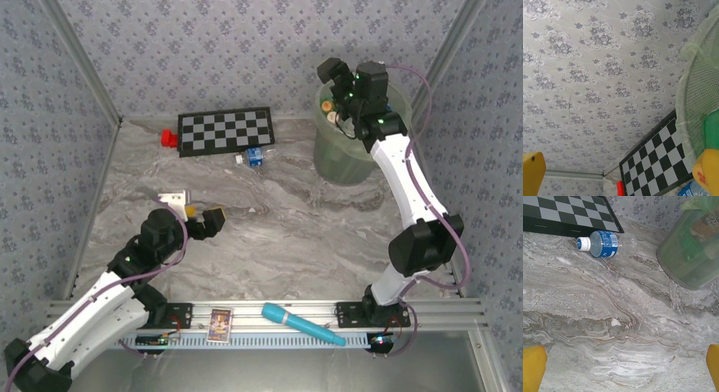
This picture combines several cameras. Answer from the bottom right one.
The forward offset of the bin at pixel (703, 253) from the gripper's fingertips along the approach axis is 36 cm.
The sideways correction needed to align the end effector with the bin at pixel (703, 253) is 21 cm right.
